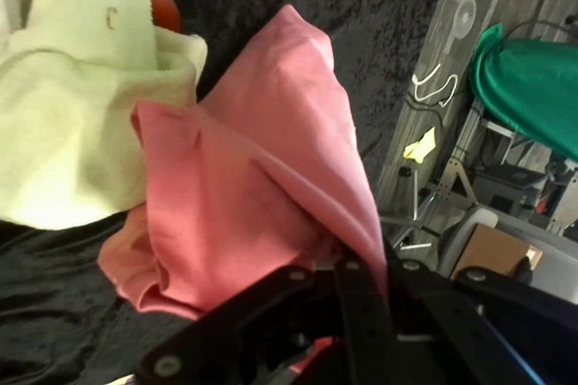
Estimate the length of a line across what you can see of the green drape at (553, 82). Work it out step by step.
Real size ≈ 62.6 cm
Endpoints: (541, 143), (562, 43)
Size in pixels = sqrt((562 - 541)^2 + (143 - 43)^2) = 102 px
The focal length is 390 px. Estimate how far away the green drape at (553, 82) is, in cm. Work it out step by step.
Distance from the camera = focal length * real size / size in pixels = 390 * 62.6 / 102 = 239.4 cm
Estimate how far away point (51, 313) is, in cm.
39.6
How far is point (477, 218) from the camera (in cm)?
206.9
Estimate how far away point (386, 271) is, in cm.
13.6
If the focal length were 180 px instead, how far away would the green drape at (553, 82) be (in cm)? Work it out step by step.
Distance from the camera = focal length * real size / size in pixels = 180 * 62.6 / 102 = 110.5 cm
